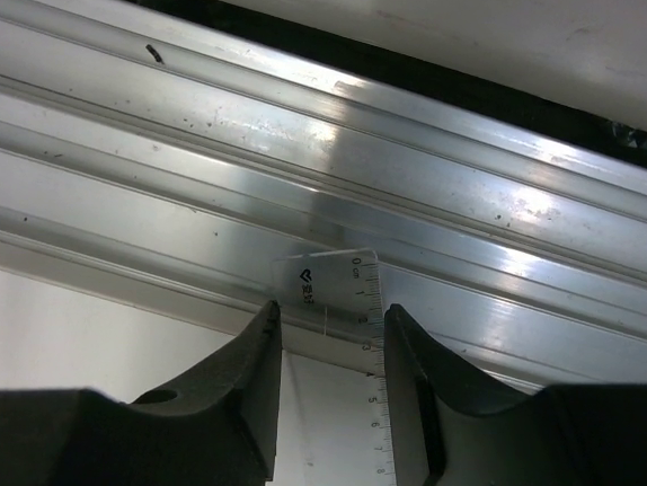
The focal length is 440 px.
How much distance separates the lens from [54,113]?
145mm

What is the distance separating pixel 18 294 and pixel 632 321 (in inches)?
8.41

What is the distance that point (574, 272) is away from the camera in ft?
0.490

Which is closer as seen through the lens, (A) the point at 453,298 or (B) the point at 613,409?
(B) the point at 613,409

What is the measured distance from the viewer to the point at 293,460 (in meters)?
0.156

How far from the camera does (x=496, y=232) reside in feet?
0.501

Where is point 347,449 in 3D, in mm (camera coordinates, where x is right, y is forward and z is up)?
(8, 152, -72)

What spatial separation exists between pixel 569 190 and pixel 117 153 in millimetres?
153

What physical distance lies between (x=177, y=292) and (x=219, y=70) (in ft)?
0.248

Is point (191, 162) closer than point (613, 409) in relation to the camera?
No

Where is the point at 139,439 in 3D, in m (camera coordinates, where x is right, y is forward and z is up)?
(-0.019, 0.046, -0.020)

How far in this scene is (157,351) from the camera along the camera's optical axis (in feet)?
0.502

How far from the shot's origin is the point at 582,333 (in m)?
0.154

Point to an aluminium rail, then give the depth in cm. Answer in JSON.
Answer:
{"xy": [448, 188], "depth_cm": 15.1}

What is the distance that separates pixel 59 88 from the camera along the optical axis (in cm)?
14.8

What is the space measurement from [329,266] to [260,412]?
6.3cm

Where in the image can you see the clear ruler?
[335, 284]

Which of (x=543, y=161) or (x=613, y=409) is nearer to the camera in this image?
(x=613, y=409)

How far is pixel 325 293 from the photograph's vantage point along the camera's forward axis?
0.153 meters
